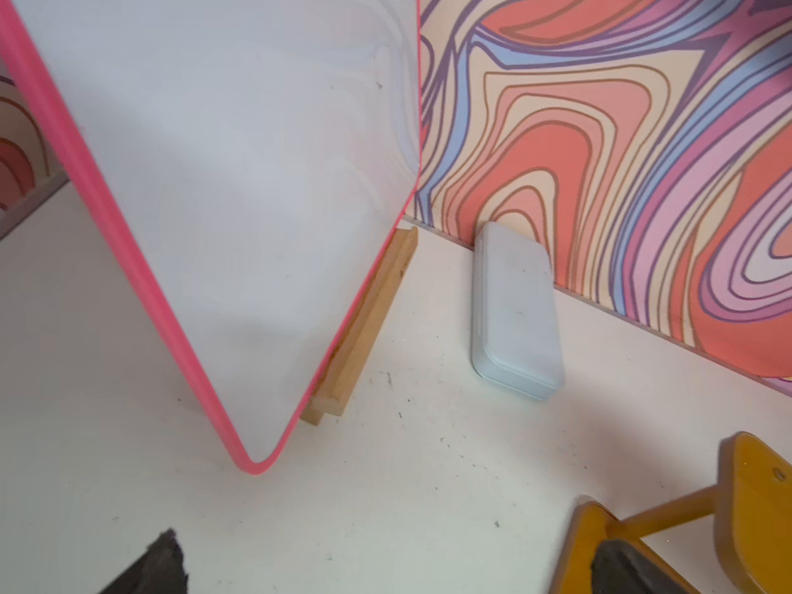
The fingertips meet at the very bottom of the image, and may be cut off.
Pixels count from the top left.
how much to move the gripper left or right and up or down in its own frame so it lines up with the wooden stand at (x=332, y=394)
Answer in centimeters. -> To line the gripper up with the wooden stand at (x=332, y=394) in its own frame, it should move 3.5 centimetres left and 7.1 centimetres down.
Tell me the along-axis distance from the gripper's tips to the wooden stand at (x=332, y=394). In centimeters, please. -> 15.9 centimetres more.
